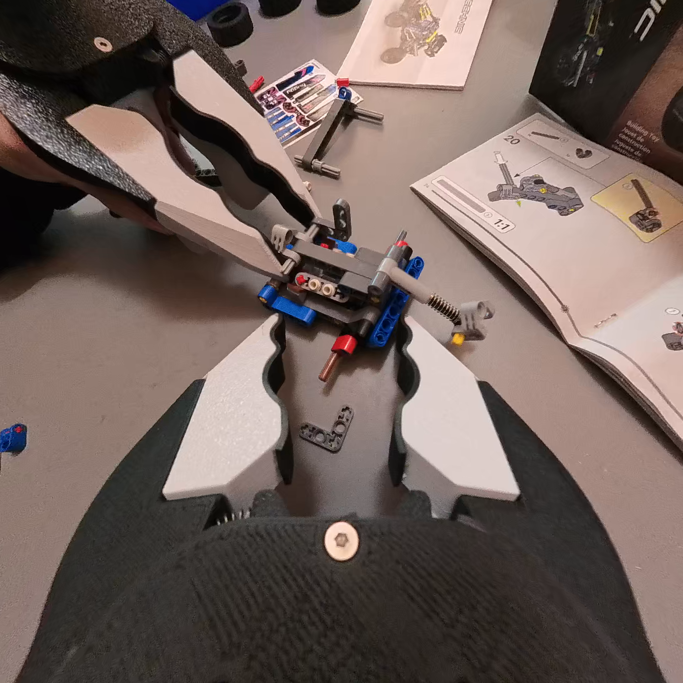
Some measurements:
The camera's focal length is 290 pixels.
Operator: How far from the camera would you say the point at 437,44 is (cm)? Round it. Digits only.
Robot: 23
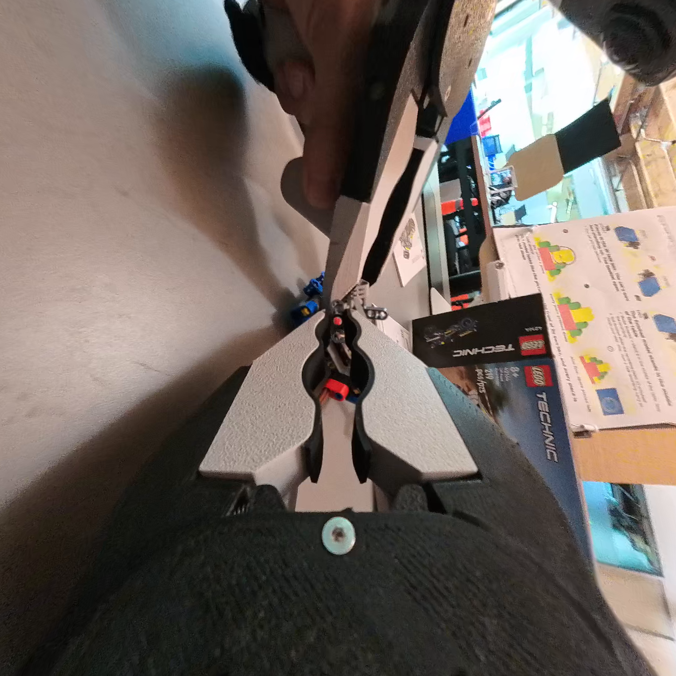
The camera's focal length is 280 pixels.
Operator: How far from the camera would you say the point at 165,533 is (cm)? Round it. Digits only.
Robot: 5
